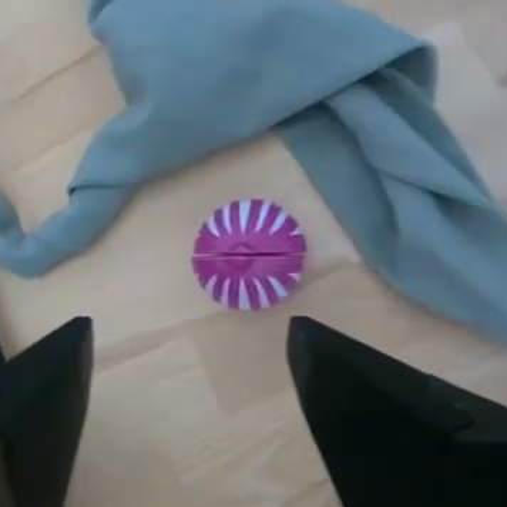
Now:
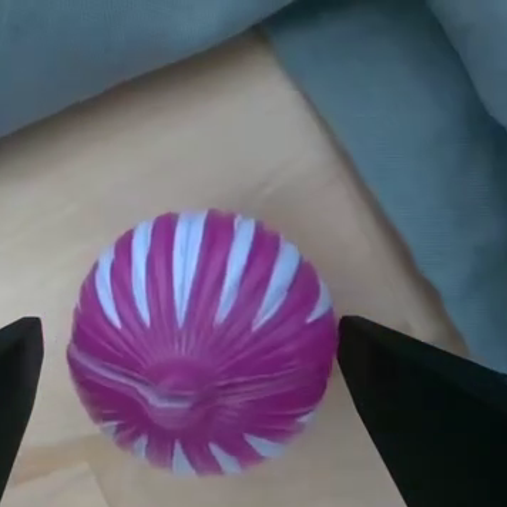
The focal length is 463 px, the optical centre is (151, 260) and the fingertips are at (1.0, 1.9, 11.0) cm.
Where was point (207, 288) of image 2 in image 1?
[253, 220]
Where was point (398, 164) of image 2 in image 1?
[334, 183]
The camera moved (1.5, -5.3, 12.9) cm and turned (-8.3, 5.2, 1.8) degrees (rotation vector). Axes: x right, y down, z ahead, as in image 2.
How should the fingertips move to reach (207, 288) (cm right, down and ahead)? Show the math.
Match in image 1: (253, 220)
Lens distortion: small
Corrected for the turn = (253, 220) rotated by (8.3, -5.2, -1.8) degrees = (209, 150)
Shift in y = 150 − 288 = -138 px
Pixels from centre = 150 − 260 = -110 px
Depth = (focal length × move down − pixels from centre × move ahead) / shift = (463 × (-5.3) − (-110) × 12.9) / (-138) = (-2453.9 − (-1419)) / (-138) = -1034.9 / (-138) = 7.5 cm
Right of the camera = (x − centre x) × depth / focal length = (207 − 151) × 7.5 / 463 = 0.9 cm
Down from the camera = (y − centre y) × depth / focal length = (288 − 260) × 7.5 / 463 = 0.5 cm
Offset = (right, down, depth) − fingertips = (0.9, 0.5, 7.5) − (1.0, 1.9, 11.0) = (-0.1, -1.4, -3.5) cm
Would the fingertips close on that exact spot? no
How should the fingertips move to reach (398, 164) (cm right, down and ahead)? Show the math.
Match in image 1: (334, 183)
Lens distortion: small
Corrected for the turn = (334, 183) rotated by (8.3, -5.2, -1.8) degrees = (289, 110)
Shift in x = 289 − 398 = -109 px
Pixels from centre = 289 − 151 = 138 px
Depth = (focal length × move right − pixels from centre × move ahead) / shift = (463 × 1.5 − 138 × 12.9) / (-109) = (694.5 − 1780.2) / (-109) = -1085.7 / (-109) = 10.0 cm
Right of the camera = (x − centre x) × depth / focal length = (398 − 151) × 10.0 / 463 = 5.3 cm
Down from the camera = (y − centre y) × depth / focal length = (164 − 260) × 10.0 / 463 = -2.1 cm
Offset = (right, down, depth) − fingertips = (5.3, -2.1, 10.0) − (1.0, 1.9, 11.0) = (4.3, -4.0, -1.0) cm
Would the fingertips close on that exact spot? no
